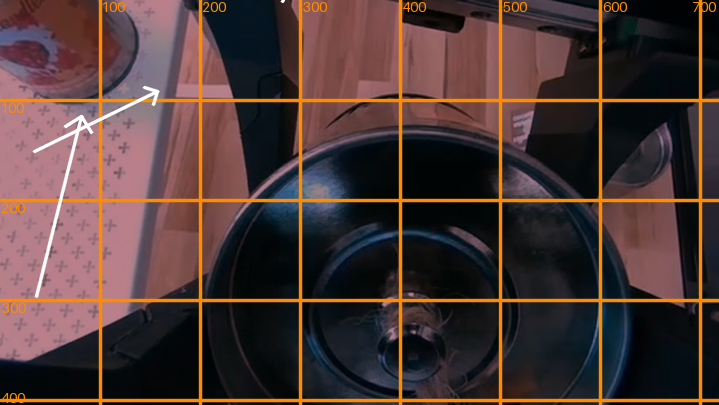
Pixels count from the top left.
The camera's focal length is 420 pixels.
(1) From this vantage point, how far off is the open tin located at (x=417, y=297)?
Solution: approx. 71 millimetres
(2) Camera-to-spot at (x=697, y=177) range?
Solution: approx. 402 millimetres
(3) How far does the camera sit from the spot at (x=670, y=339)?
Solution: approx. 66 millimetres
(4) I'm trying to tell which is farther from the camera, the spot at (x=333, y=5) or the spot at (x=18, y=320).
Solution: the spot at (x=333, y=5)
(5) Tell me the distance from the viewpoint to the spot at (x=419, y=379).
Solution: approx. 68 millimetres
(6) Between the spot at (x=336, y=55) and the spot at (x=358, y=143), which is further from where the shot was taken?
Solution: the spot at (x=336, y=55)
